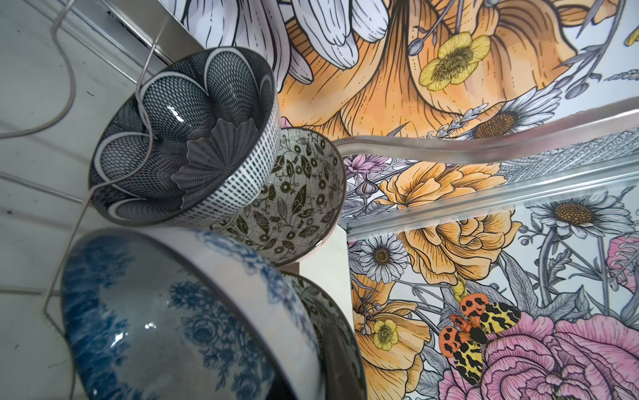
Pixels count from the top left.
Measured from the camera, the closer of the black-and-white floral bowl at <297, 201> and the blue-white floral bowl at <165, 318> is the blue-white floral bowl.
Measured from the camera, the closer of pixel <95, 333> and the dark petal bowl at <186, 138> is pixel <95, 333>.
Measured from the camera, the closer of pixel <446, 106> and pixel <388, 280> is pixel <446, 106>.
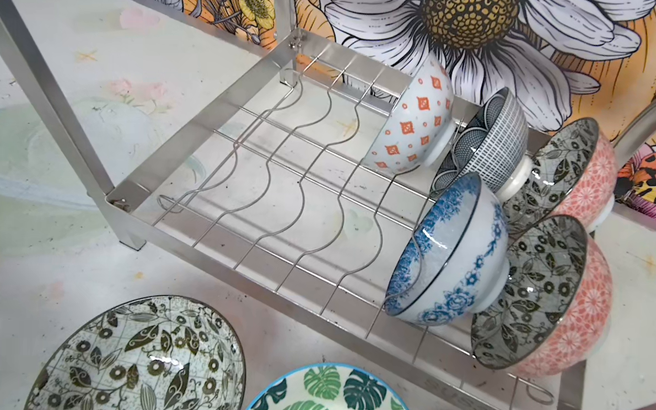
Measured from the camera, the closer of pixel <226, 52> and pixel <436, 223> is pixel <436, 223>.
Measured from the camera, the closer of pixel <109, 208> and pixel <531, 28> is pixel <109, 208>.
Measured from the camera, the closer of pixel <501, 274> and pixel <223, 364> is pixel <501, 274>.
